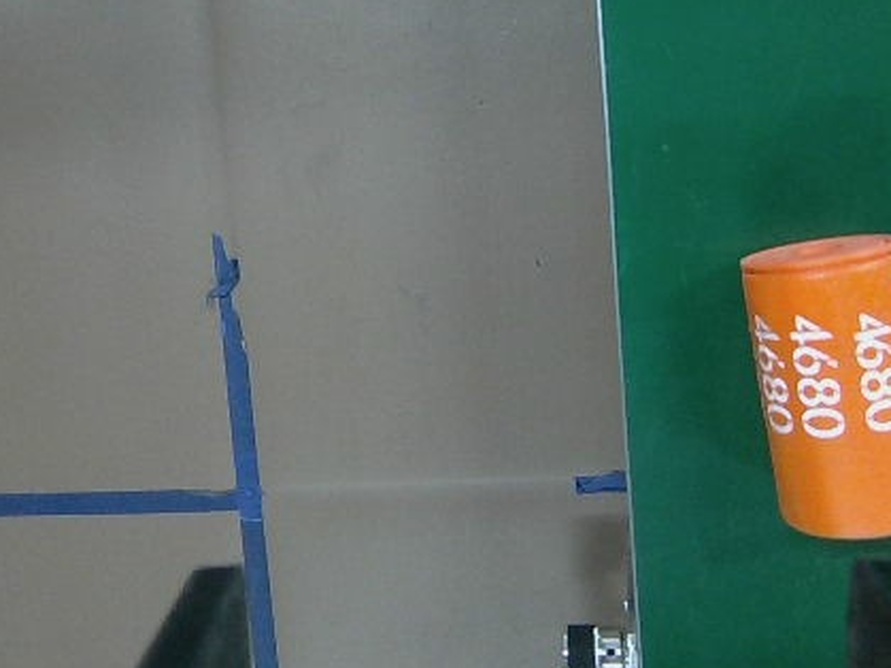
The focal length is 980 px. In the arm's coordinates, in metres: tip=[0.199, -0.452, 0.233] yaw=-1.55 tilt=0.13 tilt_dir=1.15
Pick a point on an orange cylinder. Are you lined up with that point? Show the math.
Orange cylinder: pixel (832, 320)
Where the gripper would land: (571, 351)
Offset right in the picture ~ 0.075 m
Offset up in the picture ~ 0.027 m
Picture right, in the arm's axes = (cos(yaw), sin(yaw)) = (cos(-1.55), sin(-1.55)) = (0.021, -1.000)
Picture up, in the arm's axes = (-sin(yaw), cos(yaw)) = (1.000, 0.021)
Move = offset right * picture right + offset up * picture up = 0.075 * (0.021, -1.000) + 0.027 * (1.000, 0.021) = (0.029, -0.074) m
Target = tip + move = (0.199, -0.452) + (0.029, -0.074) = (0.228, -0.526) m
Length of the move = sqrt(0.029**2 + (-0.074)**2) = 0.079 m
Lined up (within 0.02 m)? 0.079 >= 0.02, so no
